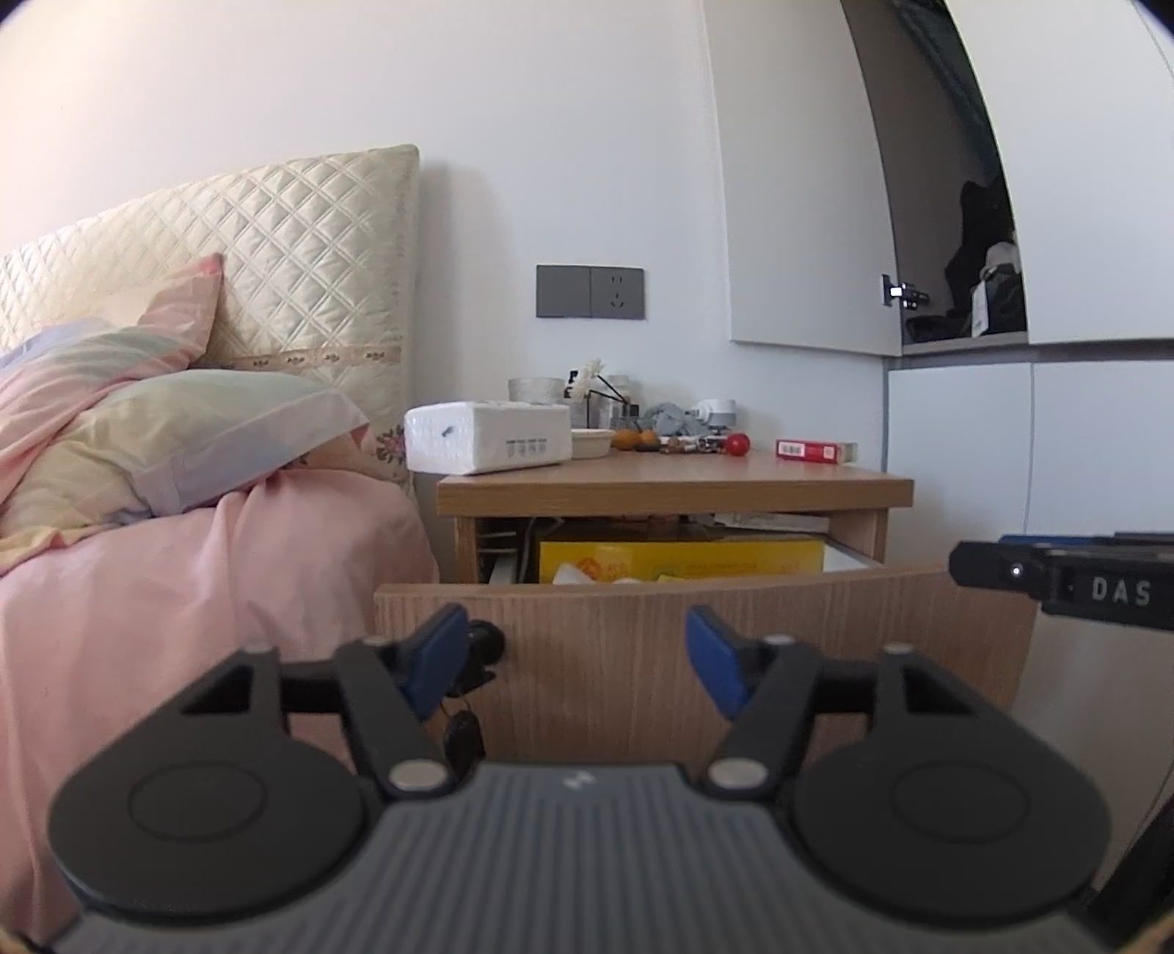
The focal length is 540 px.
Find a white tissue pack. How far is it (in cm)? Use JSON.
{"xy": [488, 437], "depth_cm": 43.1}
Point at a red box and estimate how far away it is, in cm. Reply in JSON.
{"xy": [815, 449], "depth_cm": 56.1}
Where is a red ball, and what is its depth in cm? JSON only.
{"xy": [739, 443], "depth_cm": 63.7}
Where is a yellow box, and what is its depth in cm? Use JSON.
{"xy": [683, 559], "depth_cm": 45.9}
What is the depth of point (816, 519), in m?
0.51
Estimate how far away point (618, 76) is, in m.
0.76
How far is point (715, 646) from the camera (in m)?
0.11
